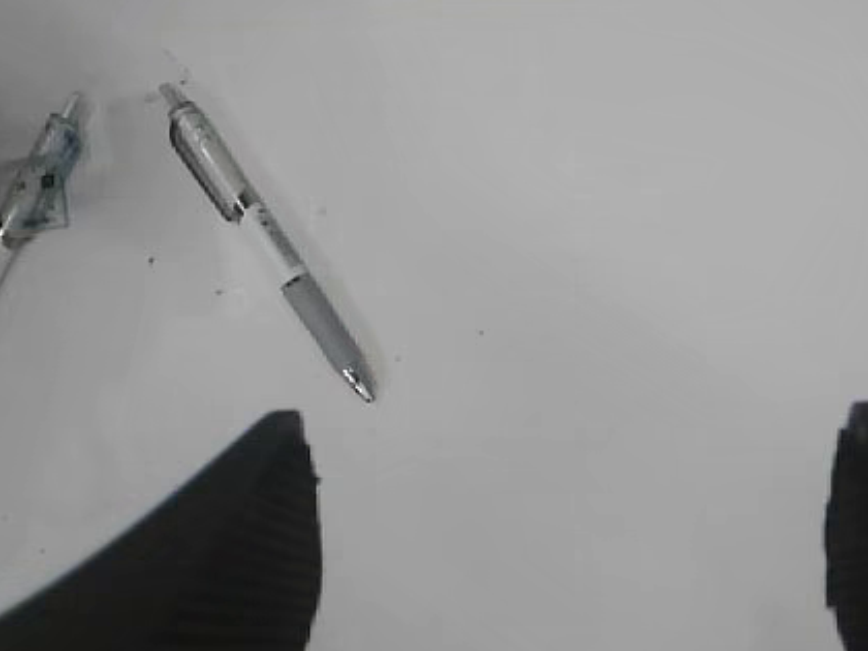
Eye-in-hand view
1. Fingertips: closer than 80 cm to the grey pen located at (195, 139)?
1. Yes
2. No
1.
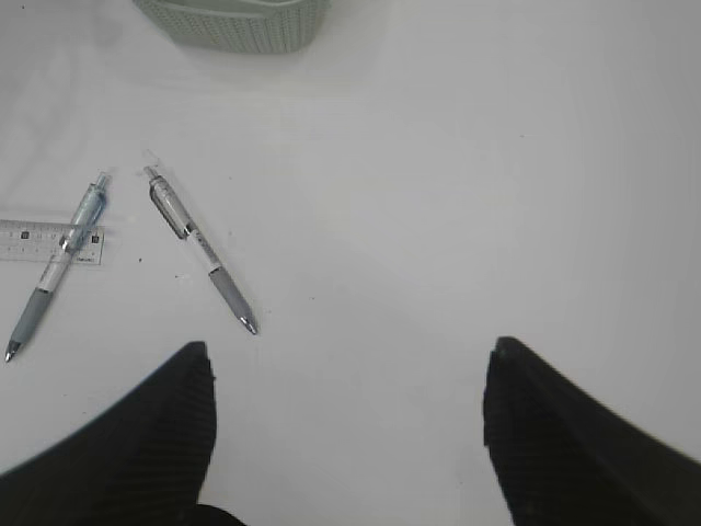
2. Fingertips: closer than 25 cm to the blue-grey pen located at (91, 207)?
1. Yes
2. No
2.
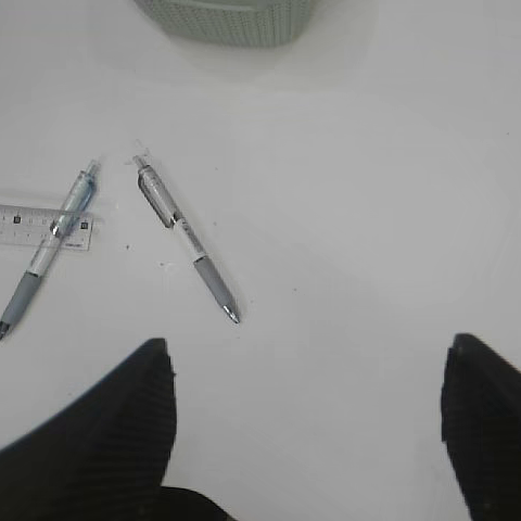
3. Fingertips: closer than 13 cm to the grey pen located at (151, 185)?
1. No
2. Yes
1.
